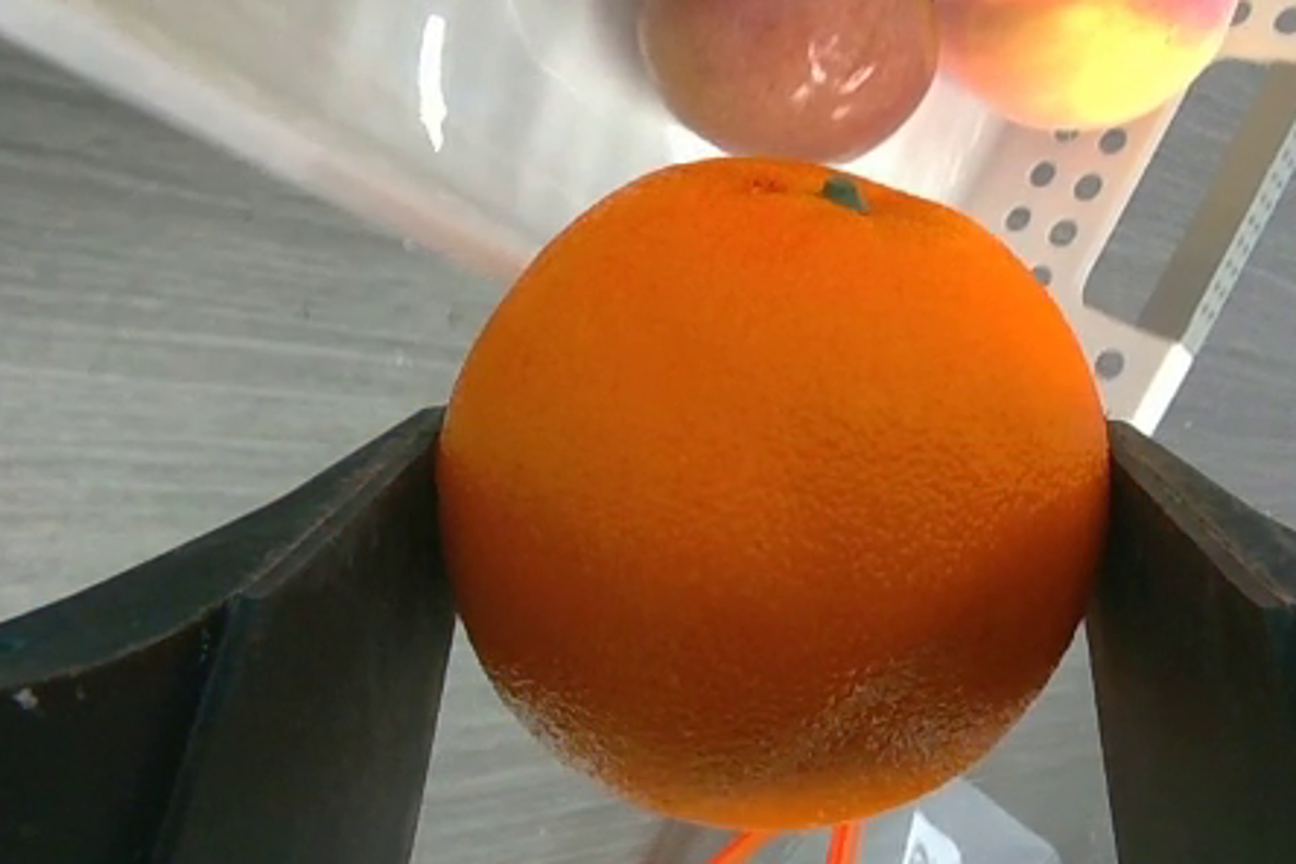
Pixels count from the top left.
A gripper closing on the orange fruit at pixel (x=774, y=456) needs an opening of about 69 millimeters.
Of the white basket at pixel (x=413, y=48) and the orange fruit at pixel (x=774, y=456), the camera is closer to the orange fruit.
